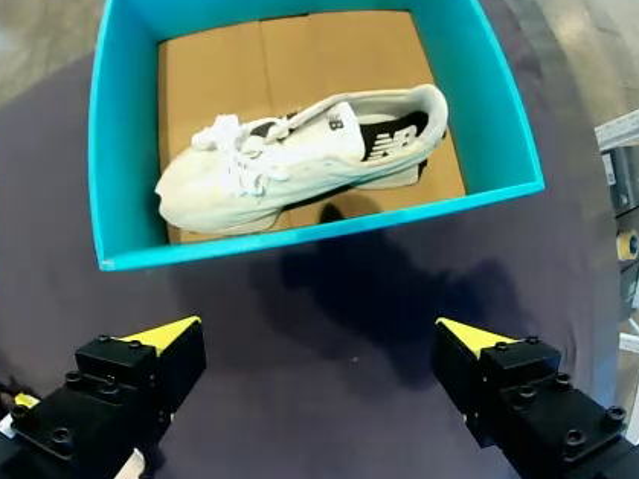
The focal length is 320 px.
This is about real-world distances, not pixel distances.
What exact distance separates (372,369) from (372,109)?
0.948 ft

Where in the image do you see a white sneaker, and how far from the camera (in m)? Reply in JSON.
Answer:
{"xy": [301, 154], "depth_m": 0.245}

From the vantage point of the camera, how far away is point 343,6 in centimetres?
33.9

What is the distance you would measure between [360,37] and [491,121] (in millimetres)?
204

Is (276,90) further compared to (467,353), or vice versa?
(276,90)

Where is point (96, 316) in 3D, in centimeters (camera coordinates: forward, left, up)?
(33.9, 28.9, -10.8)

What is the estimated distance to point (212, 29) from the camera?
339 mm

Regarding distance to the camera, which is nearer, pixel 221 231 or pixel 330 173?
pixel 330 173

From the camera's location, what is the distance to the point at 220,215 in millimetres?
282

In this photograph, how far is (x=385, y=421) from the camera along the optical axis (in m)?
0.358

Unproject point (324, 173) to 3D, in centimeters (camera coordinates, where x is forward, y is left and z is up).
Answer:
(24.7, -0.4, 5.2)

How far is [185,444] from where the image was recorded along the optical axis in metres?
0.344

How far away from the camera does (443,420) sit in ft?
1.187

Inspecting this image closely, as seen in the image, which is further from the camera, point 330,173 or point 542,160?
point 542,160

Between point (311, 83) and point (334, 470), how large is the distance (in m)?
0.502

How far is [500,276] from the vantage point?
1.198 ft

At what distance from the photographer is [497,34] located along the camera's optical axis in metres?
0.368

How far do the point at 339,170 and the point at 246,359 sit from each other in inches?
9.51
